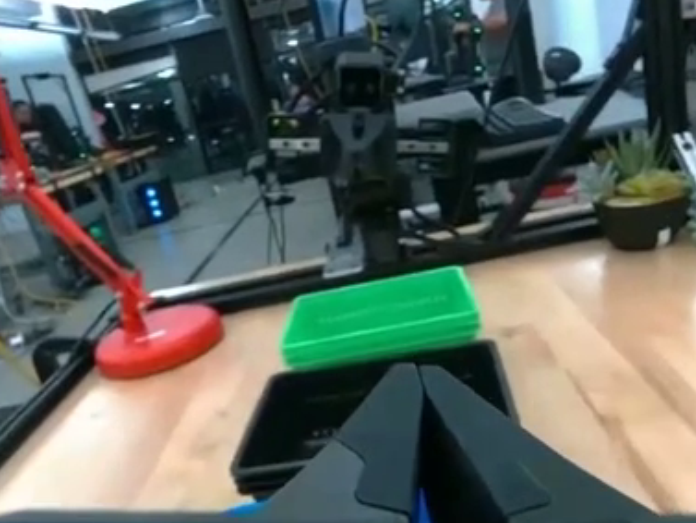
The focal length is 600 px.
How far is point (571,67) from where the picture was taken? Tell me briefly.
Around 3.57m.
Does the camera see point (322,348) at a greater distance than point (150,98)? Yes or no?
no
In this photo, does point (606,174) lie less than 1m from the point the shot was taken from? Yes or no?
yes
How far from the camera would you say point (95,126) is? Tell me briefly.
About 5.07m from the camera.
please estimate depth for point (106,440)
Answer in a sentence.
Point (106,440) sits about 0.54m away.
Find the distance between point (58,74) and the camera. Answer in a sentence.
It's about 4.92m away.
